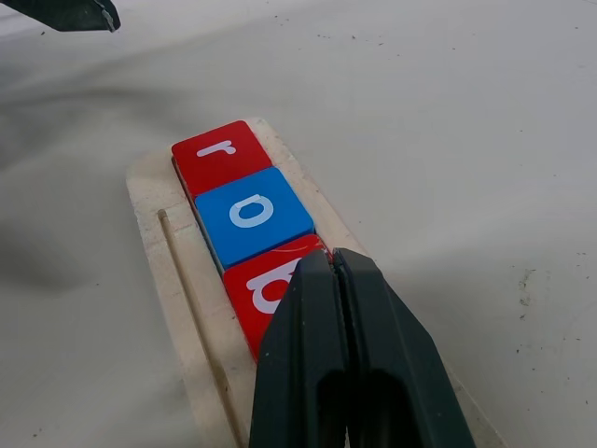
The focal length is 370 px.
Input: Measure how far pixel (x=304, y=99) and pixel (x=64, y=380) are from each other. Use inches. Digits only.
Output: 5.5
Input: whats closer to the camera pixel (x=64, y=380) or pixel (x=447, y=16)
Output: pixel (x=64, y=380)
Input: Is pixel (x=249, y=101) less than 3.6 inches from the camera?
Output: No
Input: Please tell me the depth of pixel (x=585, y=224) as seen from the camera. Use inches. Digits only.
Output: 4.6
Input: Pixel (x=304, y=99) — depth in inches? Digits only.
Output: 6.7
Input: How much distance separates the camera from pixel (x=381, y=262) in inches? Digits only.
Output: 4.6
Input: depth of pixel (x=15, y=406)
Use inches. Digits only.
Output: 3.9
